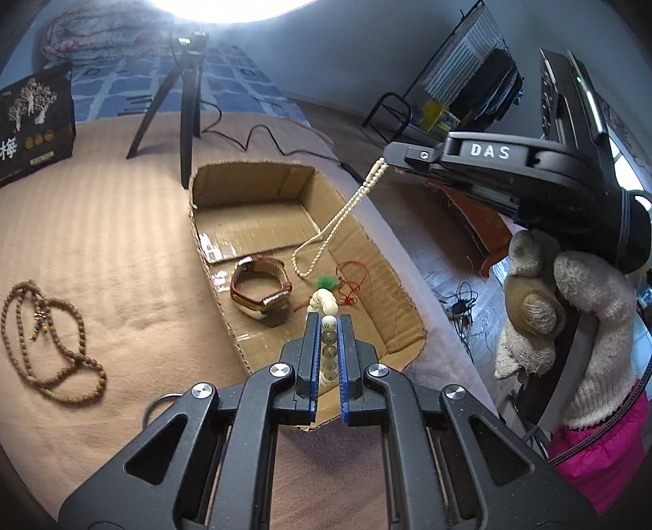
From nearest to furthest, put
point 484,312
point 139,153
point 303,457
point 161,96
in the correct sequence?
point 303,457 < point 161,96 < point 139,153 < point 484,312

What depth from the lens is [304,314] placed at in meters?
0.25

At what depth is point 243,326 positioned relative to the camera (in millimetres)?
216

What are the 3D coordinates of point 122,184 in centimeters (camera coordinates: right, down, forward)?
(-26.2, -9.3, 23.1)

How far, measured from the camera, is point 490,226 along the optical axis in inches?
49.85

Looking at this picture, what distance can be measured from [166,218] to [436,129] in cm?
217.1

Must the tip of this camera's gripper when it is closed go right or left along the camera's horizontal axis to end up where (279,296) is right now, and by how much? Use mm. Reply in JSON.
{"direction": "left", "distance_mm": 42}

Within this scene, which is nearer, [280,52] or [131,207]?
[131,207]

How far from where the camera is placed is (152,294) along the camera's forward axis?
0.19 meters

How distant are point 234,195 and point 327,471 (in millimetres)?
313

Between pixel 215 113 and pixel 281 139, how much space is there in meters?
0.15

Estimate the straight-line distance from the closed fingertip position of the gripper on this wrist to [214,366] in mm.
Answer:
125

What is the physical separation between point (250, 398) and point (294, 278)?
20.9 cm

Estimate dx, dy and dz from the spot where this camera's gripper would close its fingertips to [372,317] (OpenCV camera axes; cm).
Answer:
(5.3, 3.6, 15.3)

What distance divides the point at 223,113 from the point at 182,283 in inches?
15.16

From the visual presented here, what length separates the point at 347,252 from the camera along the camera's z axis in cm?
30.2

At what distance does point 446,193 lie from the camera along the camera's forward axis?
4.775ft

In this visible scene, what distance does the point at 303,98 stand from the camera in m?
1.57

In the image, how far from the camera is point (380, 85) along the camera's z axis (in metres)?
1.70

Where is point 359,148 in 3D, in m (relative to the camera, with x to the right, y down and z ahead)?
(0.200, -0.678, 1.461)

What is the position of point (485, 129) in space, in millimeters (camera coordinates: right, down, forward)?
(1500, -1208, 1812)

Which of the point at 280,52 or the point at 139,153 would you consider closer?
the point at 139,153

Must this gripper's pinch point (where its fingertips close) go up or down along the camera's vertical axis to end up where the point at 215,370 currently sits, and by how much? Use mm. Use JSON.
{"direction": "down", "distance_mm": 62}

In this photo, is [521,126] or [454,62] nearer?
[454,62]

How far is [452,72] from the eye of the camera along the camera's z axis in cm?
131.3

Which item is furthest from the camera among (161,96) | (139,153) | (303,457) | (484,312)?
(484,312)

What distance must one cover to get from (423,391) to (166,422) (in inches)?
3.20
